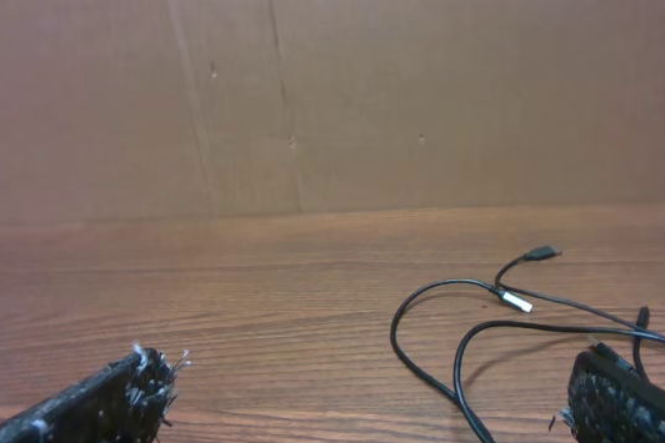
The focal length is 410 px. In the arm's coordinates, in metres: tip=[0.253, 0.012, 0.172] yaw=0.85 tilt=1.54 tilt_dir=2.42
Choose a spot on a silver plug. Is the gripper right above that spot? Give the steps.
Silver plug: pixel (515, 300)
Going straight down, the gripper lands: below the picture
Offset right in the picture ~ 0.127 m
Offset up in the picture ~ 0.260 m
Picture right, in the arm's axes = (cos(yaw), sin(yaw)) = (cos(0.85), sin(0.85)) = (0.660, 0.751)
Picture up, in the arm's axes = (-sin(yaw), cos(yaw)) = (-0.751, 0.660)
Move = offset right * picture right + offset up * picture up = 0.127 * (0.660, 0.751) + 0.260 * (-0.751, 0.660) = (-0.111, 0.267) m
New position = tip + move = (0.253, 0.012) + (-0.111, 0.267) = (0.142, 0.279) m
Distance to move = sqrt((-0.111)**2 + 0.267**2) = 0.289 m
Lined up (within 0.02 m)? 0.289 >= 0.02, so no
